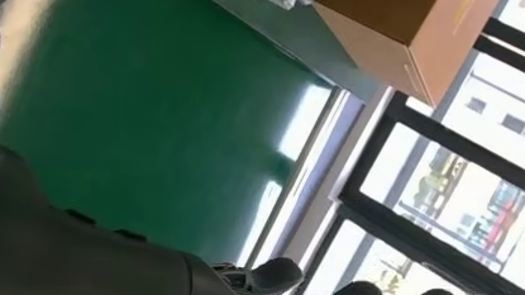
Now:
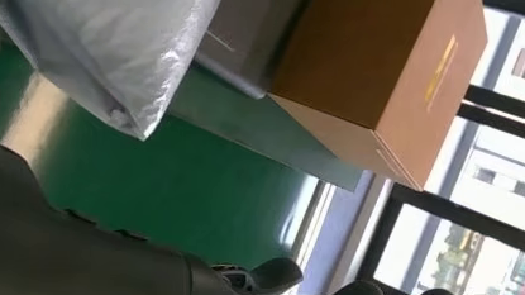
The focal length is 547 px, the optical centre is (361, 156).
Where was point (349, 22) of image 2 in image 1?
out of view
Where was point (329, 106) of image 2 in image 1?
[367, 20]
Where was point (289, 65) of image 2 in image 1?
out of view
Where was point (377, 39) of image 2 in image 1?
out of view
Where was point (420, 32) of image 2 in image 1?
out of view
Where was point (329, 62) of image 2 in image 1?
out of view
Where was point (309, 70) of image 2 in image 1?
out of view
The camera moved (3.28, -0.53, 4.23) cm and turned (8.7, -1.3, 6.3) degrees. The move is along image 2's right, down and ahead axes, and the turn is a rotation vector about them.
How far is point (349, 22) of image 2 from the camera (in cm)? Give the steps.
Match in image 1: out of view, so can't triangulate
Estimated depth ≈ 44.3 cm
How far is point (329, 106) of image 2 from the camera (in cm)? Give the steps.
Match in image 1: (367, 20)
Lens distortion: small
Without the rotation = (367, 20) rotated by (-8.7, 1.3, -6.3) degrees = (369, 105)
Parallax in x = 369 - 329 = 40 px
Pixels from centre = 369 - 361 = 8 px
Depth = (focal length * move right - pixels from centre * move ahead) / parallax = (547 * 3.28 - 8 * 4.23) / 40 = (1794.16 - 33.84) / 40 = 1760.32 / 40 = 44.0 cm
